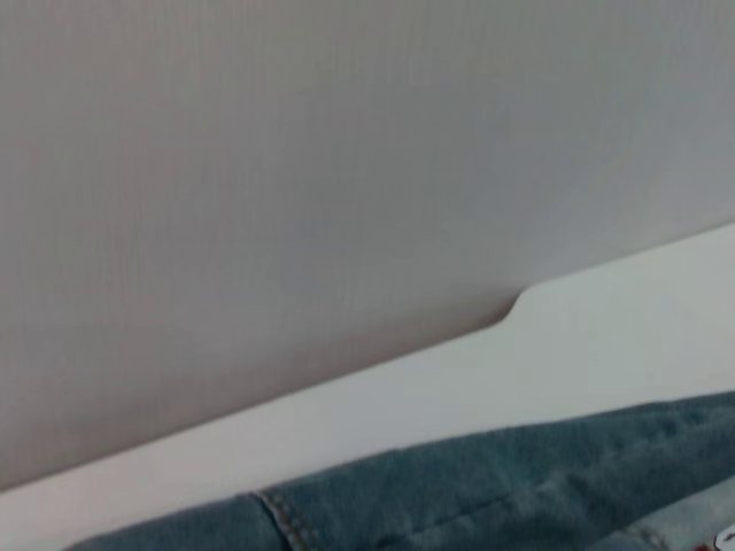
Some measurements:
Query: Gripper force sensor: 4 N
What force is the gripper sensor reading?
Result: The gripper force sensor reads 4 N.
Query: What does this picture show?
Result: Blue denim with visible stitching lies along the bottom, next to a white edge with a small step in it and a plain grey surface above.
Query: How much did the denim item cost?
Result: Can't tell from the photo
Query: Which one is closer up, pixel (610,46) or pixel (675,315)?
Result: pixel (610,46)
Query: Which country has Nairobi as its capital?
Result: Kenya
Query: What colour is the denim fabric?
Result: Blue
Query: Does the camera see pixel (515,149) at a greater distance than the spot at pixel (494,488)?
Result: yes
